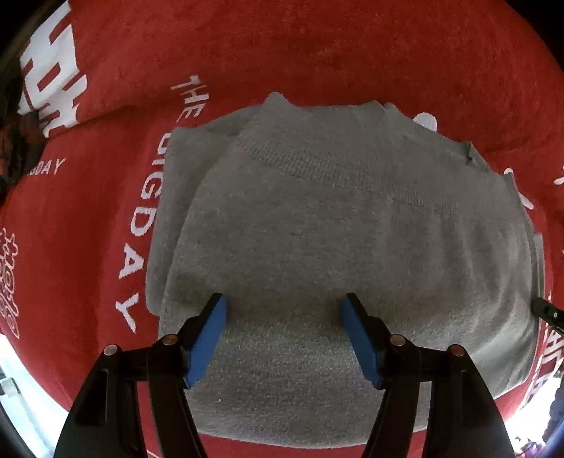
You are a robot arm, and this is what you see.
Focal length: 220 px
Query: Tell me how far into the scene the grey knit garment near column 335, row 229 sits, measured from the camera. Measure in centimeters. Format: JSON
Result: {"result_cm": 14.0}
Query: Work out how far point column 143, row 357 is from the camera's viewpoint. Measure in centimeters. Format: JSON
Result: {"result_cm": 6.5}
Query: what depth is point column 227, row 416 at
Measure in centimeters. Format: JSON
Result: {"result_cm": 10.0}
